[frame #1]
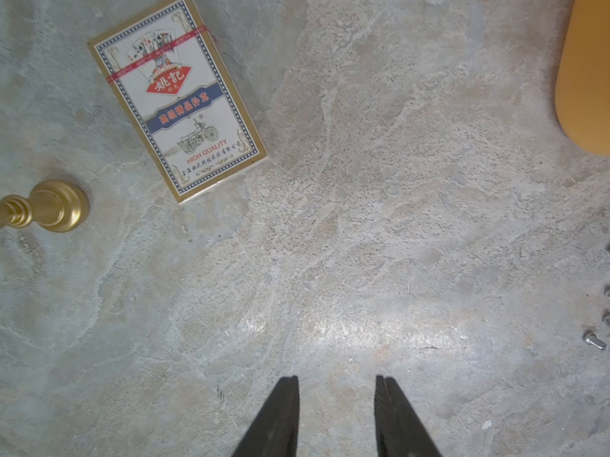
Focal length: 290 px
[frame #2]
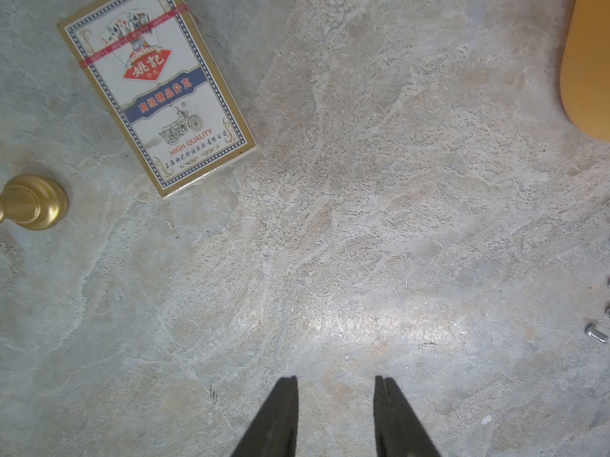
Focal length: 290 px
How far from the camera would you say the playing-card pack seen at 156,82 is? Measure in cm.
14.3
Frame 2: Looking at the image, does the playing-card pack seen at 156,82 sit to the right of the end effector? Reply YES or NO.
NO
